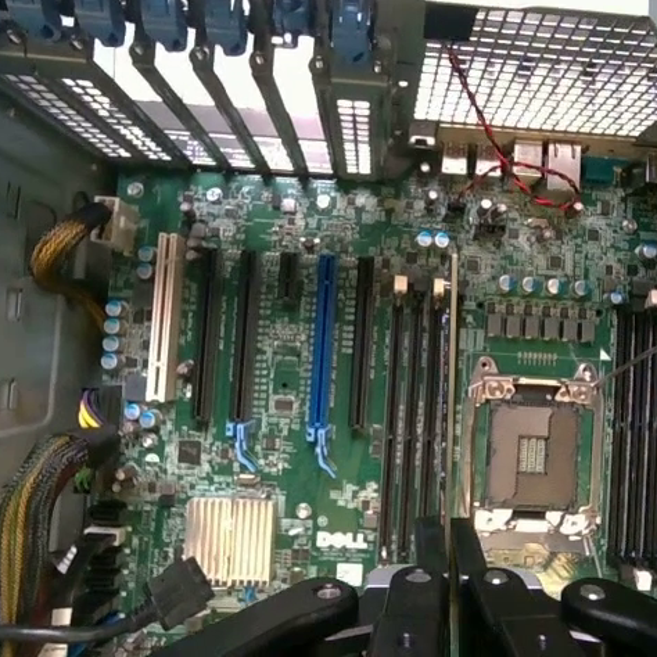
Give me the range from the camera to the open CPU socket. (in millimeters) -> 296
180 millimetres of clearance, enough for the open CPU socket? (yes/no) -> Yes.
